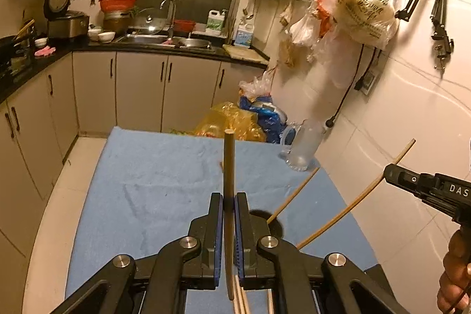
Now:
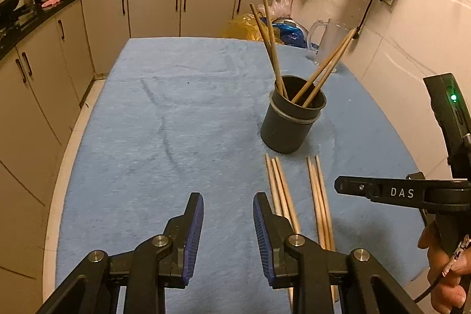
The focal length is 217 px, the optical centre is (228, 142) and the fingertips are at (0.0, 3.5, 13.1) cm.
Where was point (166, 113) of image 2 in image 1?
[146, 228]
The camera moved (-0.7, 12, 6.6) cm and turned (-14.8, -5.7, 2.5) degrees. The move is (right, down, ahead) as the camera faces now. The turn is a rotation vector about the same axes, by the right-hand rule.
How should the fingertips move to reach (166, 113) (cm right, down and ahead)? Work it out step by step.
In image 1: (146, 228)
Lens distortion: too large to triangulate
Estimated depth ≈ 36.2 cm
Right of the camera ≈ -10.8 cm
Down from the camera ≈ -5.1 cm
From the fingertips = (right, down, depth) − fingertips = (-10.8, -5.1, 36.2) − (0.0, 3.5, 13.1) = (-10.8, -8.6, 23.1) cm
Between the fingers? no
